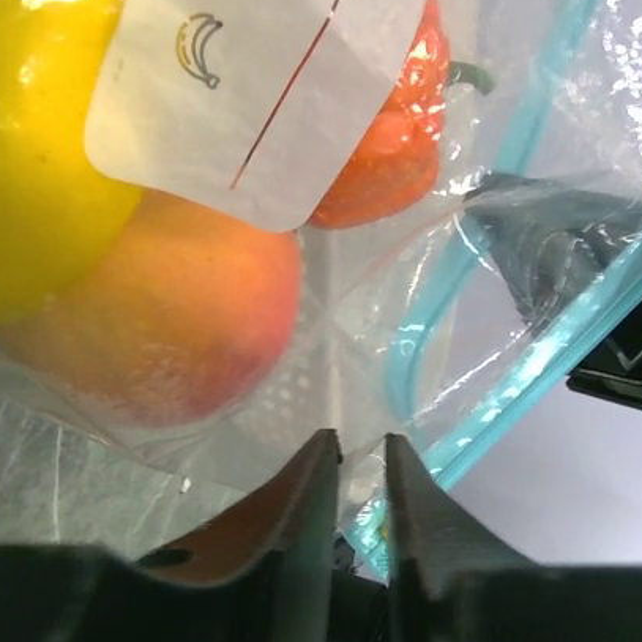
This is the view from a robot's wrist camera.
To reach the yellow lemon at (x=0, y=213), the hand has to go left.
